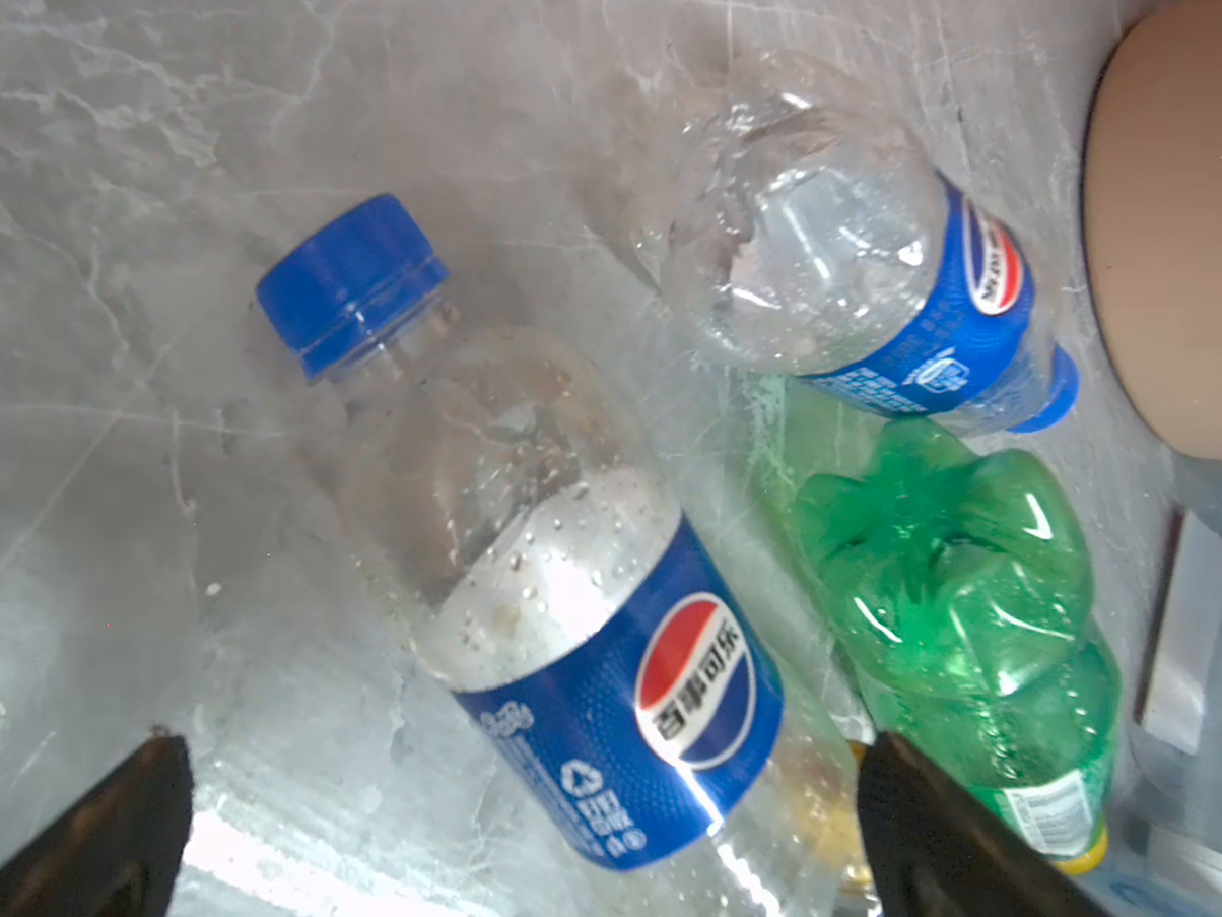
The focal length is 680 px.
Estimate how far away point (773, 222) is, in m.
0.129
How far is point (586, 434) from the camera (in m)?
0.114
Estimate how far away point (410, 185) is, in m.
0.157
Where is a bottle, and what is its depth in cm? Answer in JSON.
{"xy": [554, 590], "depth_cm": 10.7}
